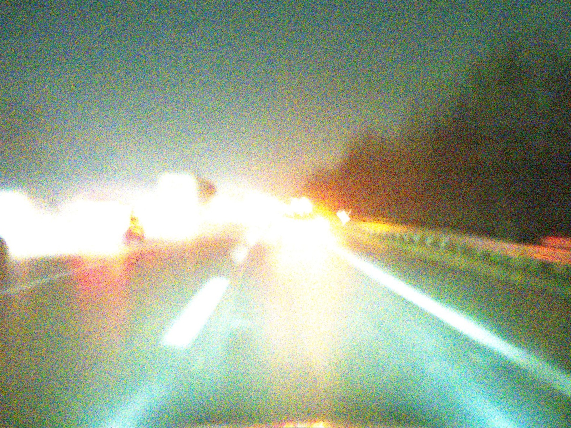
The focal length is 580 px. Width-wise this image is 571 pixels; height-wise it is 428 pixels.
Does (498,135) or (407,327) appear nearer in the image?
(407,327)

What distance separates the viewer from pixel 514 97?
22.5 m

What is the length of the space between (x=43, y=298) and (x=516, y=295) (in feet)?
27.8

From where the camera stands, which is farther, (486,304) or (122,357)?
(486,304)

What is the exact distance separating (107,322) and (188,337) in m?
1.48

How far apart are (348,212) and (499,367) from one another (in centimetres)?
4460

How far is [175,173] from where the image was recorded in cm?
4203

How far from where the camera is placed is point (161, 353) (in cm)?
627

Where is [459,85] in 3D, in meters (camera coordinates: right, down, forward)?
(8.22, -5.79, 27.06)

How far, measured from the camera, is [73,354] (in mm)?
6249

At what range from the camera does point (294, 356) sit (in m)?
6.26

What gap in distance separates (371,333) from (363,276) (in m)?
6.23

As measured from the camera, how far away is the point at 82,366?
5677 millimetres

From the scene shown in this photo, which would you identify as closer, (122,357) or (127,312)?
(122,357)

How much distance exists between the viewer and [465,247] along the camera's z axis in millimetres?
21933

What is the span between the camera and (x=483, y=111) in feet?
89.5

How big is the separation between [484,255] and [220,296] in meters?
10.7

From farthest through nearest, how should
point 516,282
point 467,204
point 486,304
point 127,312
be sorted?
point 467,204 → point 516,282 → point 486,304 → point 127,312

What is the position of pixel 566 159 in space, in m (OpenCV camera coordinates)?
(10.09, -1.86, 20.53)

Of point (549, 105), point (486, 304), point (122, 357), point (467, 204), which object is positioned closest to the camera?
point (122, 357)

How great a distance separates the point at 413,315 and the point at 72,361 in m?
4.92

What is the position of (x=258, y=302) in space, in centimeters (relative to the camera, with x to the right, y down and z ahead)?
(-45, 141, 959)

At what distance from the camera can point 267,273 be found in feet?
45.1
